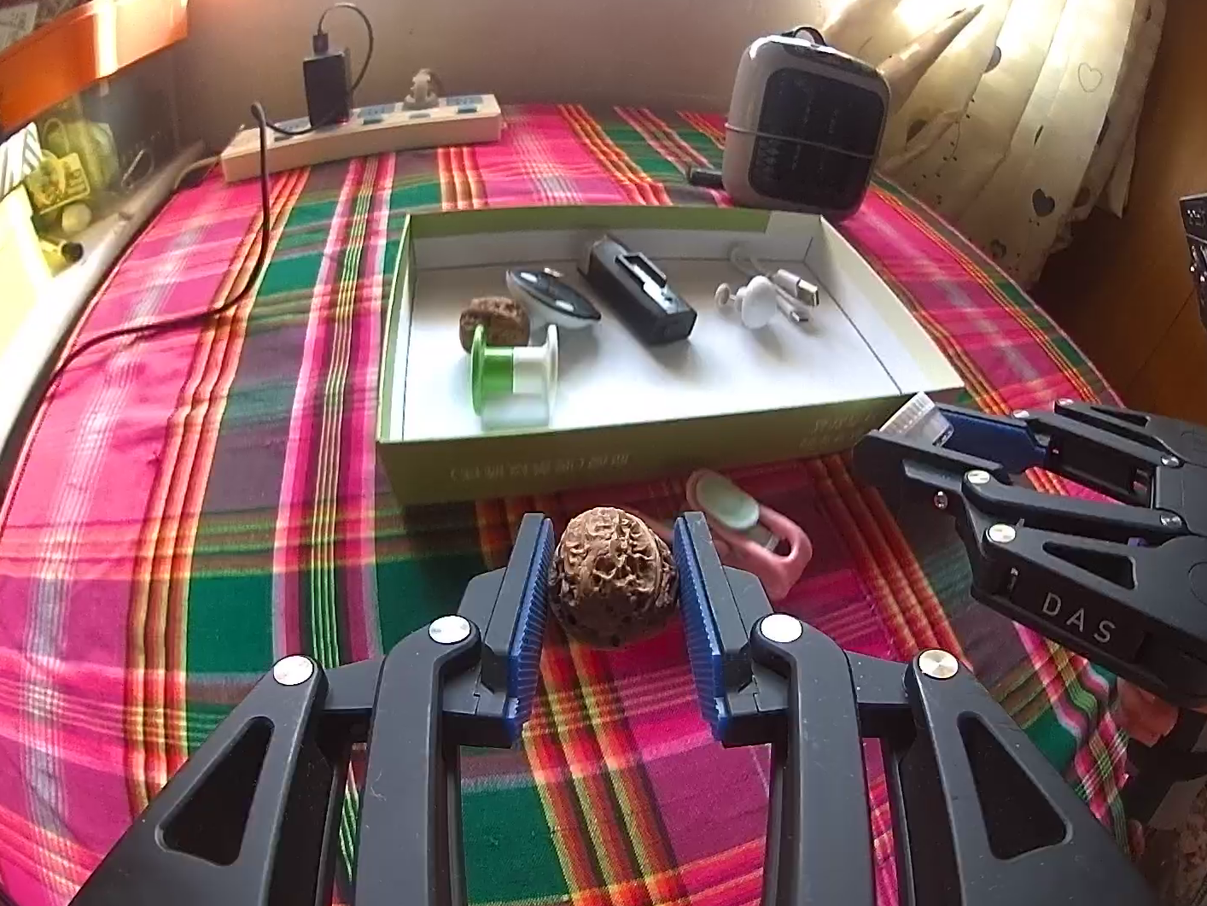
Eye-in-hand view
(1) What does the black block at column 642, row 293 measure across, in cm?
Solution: I'd estimate 3.0 centimetres.
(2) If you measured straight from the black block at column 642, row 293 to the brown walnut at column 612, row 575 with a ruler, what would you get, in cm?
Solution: They're about 16.1 centimetres apart.
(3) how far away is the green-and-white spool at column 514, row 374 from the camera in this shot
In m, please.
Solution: Approximately 0.187 metres.
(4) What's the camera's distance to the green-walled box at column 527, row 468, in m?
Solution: The depth is 0.166 metres.
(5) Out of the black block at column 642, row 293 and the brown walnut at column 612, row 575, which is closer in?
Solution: The brown walnut is closest.
